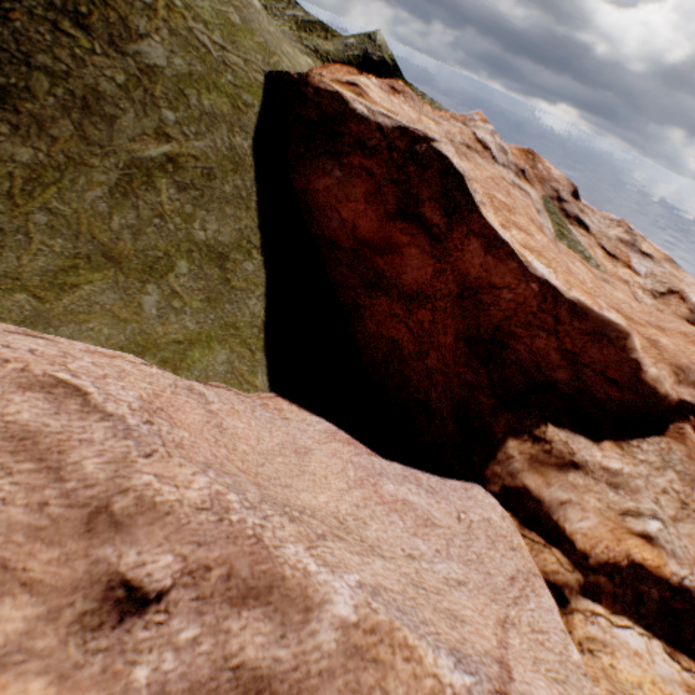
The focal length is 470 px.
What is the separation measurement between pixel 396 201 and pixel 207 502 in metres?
14.6

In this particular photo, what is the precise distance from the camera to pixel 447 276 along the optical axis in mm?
19620

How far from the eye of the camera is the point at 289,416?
691 inches

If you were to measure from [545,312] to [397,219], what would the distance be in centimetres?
761

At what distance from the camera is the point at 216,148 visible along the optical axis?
1962 centimetres

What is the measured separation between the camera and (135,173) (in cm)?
1761

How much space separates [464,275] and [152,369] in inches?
490

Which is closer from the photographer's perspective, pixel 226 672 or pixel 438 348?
pixel 226 672

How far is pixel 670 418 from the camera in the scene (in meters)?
22.0

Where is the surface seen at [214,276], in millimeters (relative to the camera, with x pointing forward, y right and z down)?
(18442, -5061, -2830)

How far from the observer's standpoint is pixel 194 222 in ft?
60.6

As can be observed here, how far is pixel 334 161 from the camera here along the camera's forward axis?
21.2 metres

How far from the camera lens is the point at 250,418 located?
16.5 m

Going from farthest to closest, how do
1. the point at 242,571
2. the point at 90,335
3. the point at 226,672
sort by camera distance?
the point at 90,335
the point at 242,571
the point at 226,672

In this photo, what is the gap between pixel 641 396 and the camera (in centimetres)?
2177

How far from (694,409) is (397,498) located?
54.5 ft

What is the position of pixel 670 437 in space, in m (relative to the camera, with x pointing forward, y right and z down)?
(21.74, 15.27, 4.16)

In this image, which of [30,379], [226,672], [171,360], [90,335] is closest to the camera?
[226,672]

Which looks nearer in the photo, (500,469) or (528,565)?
(528,565)

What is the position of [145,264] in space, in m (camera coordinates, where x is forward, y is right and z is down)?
(17.01, -7.07, -3.01)

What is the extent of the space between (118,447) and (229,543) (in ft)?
11.6

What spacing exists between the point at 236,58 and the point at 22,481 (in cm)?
1953
